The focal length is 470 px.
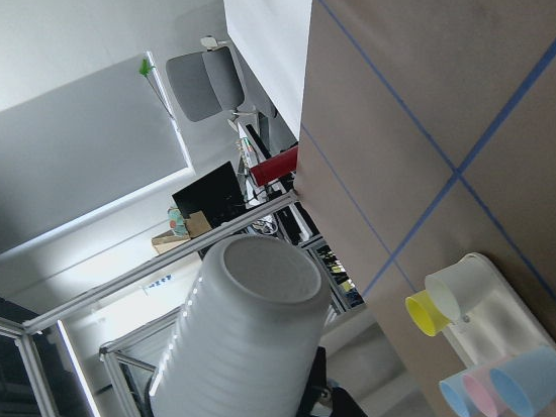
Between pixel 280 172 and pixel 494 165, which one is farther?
pixel 280 172

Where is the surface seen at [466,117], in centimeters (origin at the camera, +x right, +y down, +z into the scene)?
(23.8, -11.5, 59.0)

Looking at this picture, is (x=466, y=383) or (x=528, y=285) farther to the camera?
(x=466, y=383)

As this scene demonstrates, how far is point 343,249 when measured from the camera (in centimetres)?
134.2

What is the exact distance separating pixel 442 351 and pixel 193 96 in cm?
251.6

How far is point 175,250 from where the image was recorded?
4.683ft

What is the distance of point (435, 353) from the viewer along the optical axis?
106.7 centimetres

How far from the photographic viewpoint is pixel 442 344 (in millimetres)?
1003

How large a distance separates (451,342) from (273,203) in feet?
2.389

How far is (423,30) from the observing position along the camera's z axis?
1.929 ft

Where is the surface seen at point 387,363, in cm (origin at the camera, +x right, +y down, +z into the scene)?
(44.7, 63.5, 189.5)

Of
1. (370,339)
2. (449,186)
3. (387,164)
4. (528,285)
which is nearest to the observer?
(528,285)

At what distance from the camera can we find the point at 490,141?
22.42 inches

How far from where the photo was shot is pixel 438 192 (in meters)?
0.731

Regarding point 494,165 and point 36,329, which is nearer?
point 494,165

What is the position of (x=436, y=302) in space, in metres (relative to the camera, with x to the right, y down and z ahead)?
(0.244, 0.145, 0.718)

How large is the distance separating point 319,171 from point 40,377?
36.99 inches

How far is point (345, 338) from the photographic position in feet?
6.232

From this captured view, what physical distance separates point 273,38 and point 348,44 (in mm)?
634

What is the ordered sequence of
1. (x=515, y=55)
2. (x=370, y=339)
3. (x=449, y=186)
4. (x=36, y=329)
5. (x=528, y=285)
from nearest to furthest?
(x=515, y=55) < (x=528, y=285) < (x=449, y=186) < (x=36, y=329) < (x=370, y=339)

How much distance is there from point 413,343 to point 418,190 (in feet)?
1.761

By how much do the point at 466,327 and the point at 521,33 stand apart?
567mm

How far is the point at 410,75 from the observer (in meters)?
0.655
